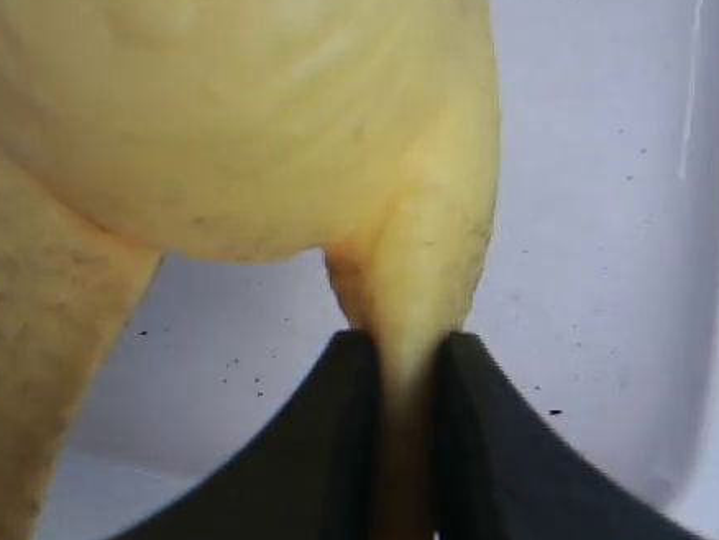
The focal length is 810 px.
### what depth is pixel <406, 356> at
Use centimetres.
It's roughly 11.0 cm from the lens.

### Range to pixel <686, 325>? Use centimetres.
It's 24.0 cm away.

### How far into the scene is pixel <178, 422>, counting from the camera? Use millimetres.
Maybe 239 mm.

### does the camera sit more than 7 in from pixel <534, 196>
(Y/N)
Y

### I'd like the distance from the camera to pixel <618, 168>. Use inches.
9.9 in.

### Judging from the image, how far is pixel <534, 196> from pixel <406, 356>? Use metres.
The distance is about 0.151 m.

